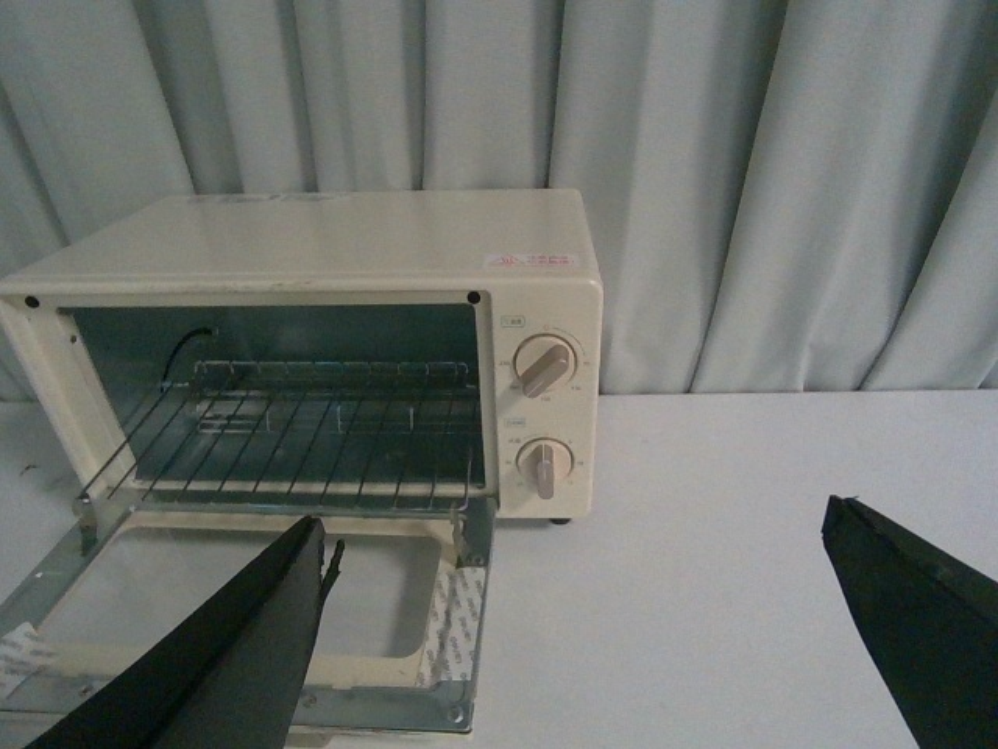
Input: My fingers vs the small sticker @ (x=496, y=261): how far apart, left to right?
Output: 1.1 cm to the left to line up with the small sticker @ (x=496, y=261).
Input: Work out how far the small sticker @ (x=496, y=261) is from the camera's viewpoint.
Output: I'd say 35.1 cm.
